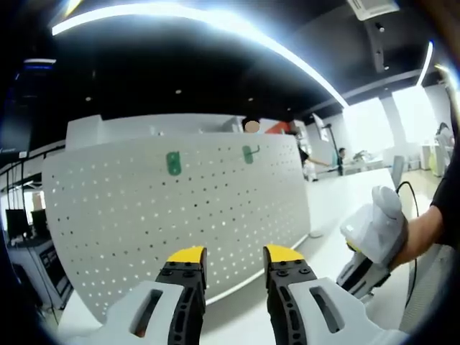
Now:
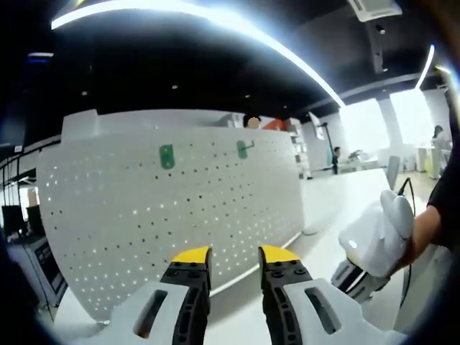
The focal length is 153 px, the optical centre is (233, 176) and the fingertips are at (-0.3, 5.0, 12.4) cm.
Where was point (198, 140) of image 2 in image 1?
[204, 146]
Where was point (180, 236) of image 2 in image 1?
[187, 241]
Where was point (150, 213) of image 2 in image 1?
[158, 219]
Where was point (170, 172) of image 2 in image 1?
[177, 178]
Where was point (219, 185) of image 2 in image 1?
[226, 190]
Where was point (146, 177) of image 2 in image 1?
[154, 183]
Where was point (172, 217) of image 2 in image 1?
[180, 223]
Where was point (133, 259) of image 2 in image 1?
[141, 265]
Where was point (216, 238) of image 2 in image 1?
[223, 242]
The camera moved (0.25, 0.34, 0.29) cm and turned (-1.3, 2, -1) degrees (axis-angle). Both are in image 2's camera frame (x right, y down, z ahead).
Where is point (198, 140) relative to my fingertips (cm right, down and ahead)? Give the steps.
In image 1: (204, 146)
Lens distortion: small
Without the rotation = (204, 146) rotated by (1.3, -2, 1) degrees = (199, 142)
Parallax in y = 142 − 140 = 2 px, too small to triangulate
Estimated depth ≈ 30.1 cm
Right of the camera ≈ -7.2 cm
Down from the camera ≈ -7.2 cm
Offset = (right, down, depth) − fingertips = (-7.2, -7.2, 30.1) − (-0.3, 5.0, 12.4) = (-6.9, -12.2, 17.7) cm
If I closed now, would that point be between the fingertips? no
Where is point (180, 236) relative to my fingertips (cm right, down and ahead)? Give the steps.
In image 1: (187, 241)
Lens distortion: small
Without the rotation = (187, 241) rotated by (1.3, -2, 1) degrees = (180, 237)
Parallax in y = 237 − 236 = 1 px, too small to triangulate
Estimated depth ≈ 25.7 cm
Right of the camera ≈ -9.9 cm
Down from the camera ≈ 11.3 cm
Offset = (right, down, depth) − fingertips = (-9.9, 11.3, 25.7) − (-0.3, 5.0, 12.4) = (-9.6, 6.3, 13.3) cm
If I closed now, would that point be between the fingertips? no
